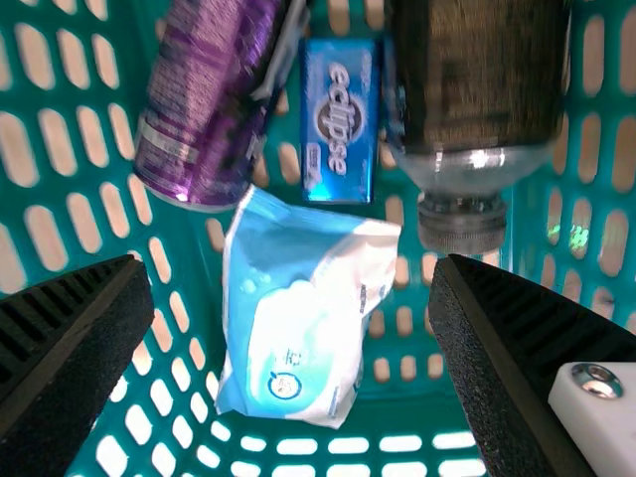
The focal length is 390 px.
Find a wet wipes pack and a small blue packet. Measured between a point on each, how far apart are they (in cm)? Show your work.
Wet wipes pack: pixel (293, 342), depth ≈ 19.8 cm
Small blue packet: pixel (340, 119), depth ≈ 18.5 cm
Difference across the image ≈ 11.2 cm
Depth difference = 19.8 - 18.5 = 1.3 cm
Total distance = sqrt(difference across the image^2 + depth difference^2) = sqrt(11.2^2 + 1.3^2) = 11.3 cm
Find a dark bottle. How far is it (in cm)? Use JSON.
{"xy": [463, 221], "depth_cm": 16.6}
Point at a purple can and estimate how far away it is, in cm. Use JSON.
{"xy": [209, 100], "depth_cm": 15.6}
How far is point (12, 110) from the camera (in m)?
0.136
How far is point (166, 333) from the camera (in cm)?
21.0
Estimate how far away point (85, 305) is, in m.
0.090
